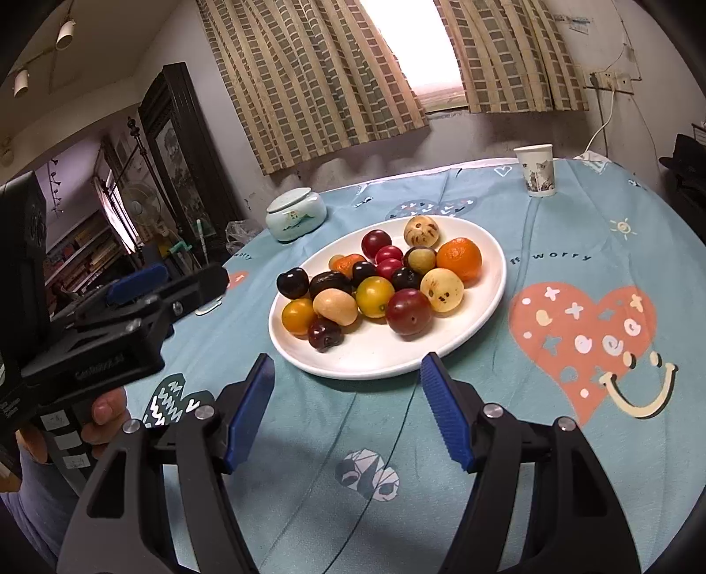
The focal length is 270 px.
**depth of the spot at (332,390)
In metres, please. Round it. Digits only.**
0.22

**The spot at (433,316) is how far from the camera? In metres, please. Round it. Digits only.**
0.24

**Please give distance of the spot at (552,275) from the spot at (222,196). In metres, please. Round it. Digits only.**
1.75

